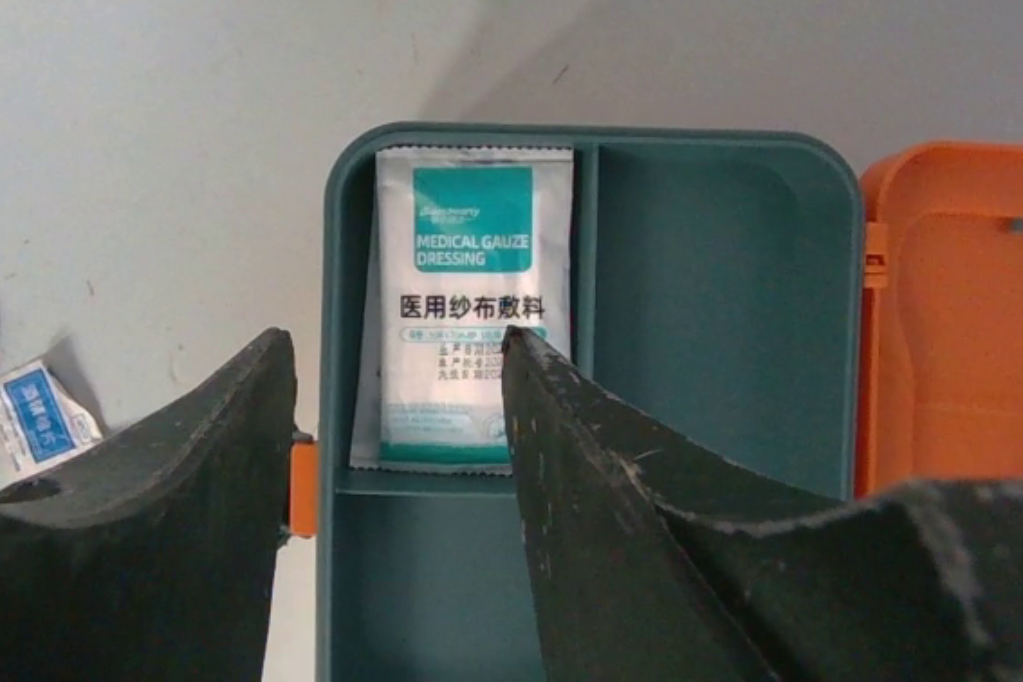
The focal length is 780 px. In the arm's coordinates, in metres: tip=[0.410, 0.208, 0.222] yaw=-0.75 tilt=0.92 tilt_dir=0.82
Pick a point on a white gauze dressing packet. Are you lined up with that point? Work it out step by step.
White gauze dressing packet: pixel (471, 287)
Going straight down, the gripper lands at: (396, 318)
Offset right in the image ~ 0.023 m
Offset up in the image ~ 0.009 m
Image right, in the arm's axes = (cos(yaw), sin(yaw)) = (cos(-0.75), sin(-0.75)) = (0.732, -0.682)
Image up, in the arm's axes = (-sin(yaw), cos(yaw)) = (0.682, 0.732)
Move = offset right * image right + offset up * image up = 0.023 * (0.732, -0.682) + 0.009 * (0.682, 0.732) = (0.023, -0.009) m
Target = tip + move = (0.410, 0.208) + (0.023, -0.009) = (0.433, 0.199) m
Distance to move = sqrt(0.023**2 + (-0.009)**2) = 0.025 m
Lined up (within 0.02 m)? 0.025 >= 0.02, so no
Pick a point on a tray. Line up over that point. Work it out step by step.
Tray: pixel (720, 284)
Going straight down, the gripper lands at: (396, 318)
Offset right in the image ~ 0.103 m
Offset up in the image ~ 0.010 m
Image right, in the arm's axes = (cos(yaw), sin(yaw)) = (cos(-0.75), sin(-0.75)) = (0.732, -0.682)
Image up, in the arm's axes = (-sin(yaw), cos(yaw)) = (0.682, 0.732)
Move = offset right * image right + offset up * image up = 0.103 * (0.732, -0.682) + 0.010 * (0.682, 0.732) = (0.082, -0.063) m
Target = tip + move = (0.410, 0.208) + (0.082, -0.063) = (0.492, 0.145) m
Distance to move = sqrt(0.082**2 + (-0.063)**2) = 0.103 m
Lined up to begin with (within 0.02 m)? 0.103 >= 0.02, so no
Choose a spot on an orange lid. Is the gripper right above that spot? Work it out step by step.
Orange lid: pixel (1009, 311)
Going straight down, the gripper lands at: (396, 318)
Offset right in the image ~ 0.226 m
Offset up in the image ~ 0.000 m
Image right, in the arm's axes = (cos(yaw), sin(yaw)) = (cos(-0.75), sin(-0.75)) = (0.732, -0.682)
Image up, in the arm's axes = (-sin(yaw), cos(yaw)) = (0.682, 0.732)
Move = offset right * image right + offset up * image up = 0.226 * (0.732, -0.682) + 0.000 * (0.682, 0.732) = (0.165, -0.154) m
Target = tip + move = (0.410, 0.208) + (0.165, -0.154) = (0.575, 0.054) m
Distance to move = sqrt(0.165**2 + (-0.154)**2) = 0.226 m
Lined up (within 0.02 m)? 0.226 >= 0.02, so no
